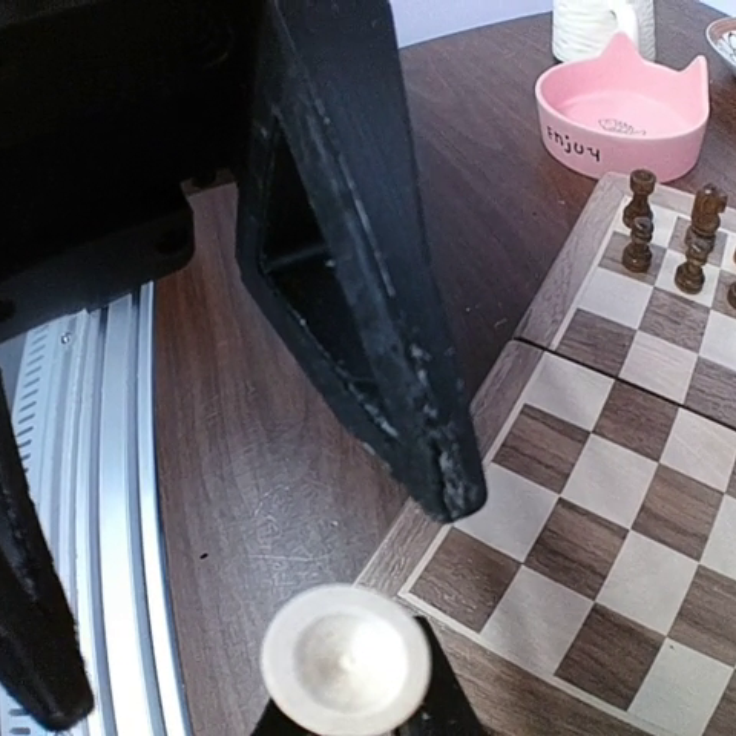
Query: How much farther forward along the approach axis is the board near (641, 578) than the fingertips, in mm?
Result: 50
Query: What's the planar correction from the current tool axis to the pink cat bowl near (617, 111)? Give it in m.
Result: 0.20 to the right, 0.13 up
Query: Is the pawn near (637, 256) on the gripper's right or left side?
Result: right
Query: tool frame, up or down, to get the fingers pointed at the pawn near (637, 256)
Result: up
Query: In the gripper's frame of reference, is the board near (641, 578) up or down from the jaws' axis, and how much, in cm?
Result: 5 down
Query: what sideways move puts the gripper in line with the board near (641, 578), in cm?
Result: 10 to the right
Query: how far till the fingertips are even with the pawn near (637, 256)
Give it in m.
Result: 0.16
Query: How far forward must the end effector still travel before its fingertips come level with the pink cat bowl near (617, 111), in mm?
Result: 321
